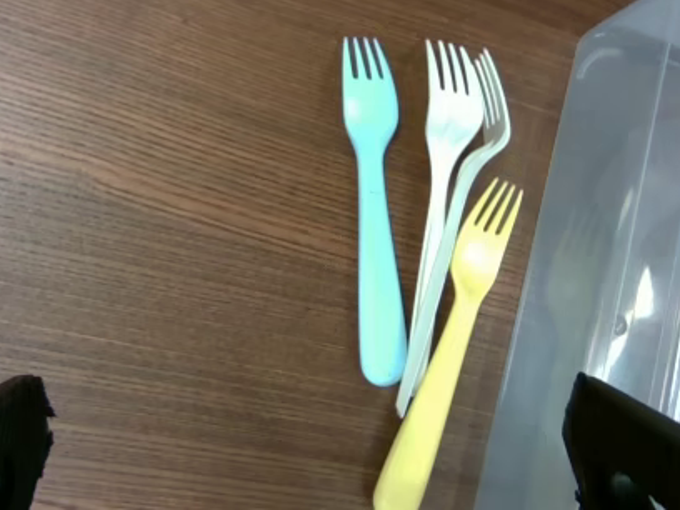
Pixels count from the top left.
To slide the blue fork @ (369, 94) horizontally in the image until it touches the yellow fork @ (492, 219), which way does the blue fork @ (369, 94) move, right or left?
right
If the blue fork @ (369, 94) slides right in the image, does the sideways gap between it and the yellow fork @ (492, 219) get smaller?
yes
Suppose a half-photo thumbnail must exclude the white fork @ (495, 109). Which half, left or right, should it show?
left
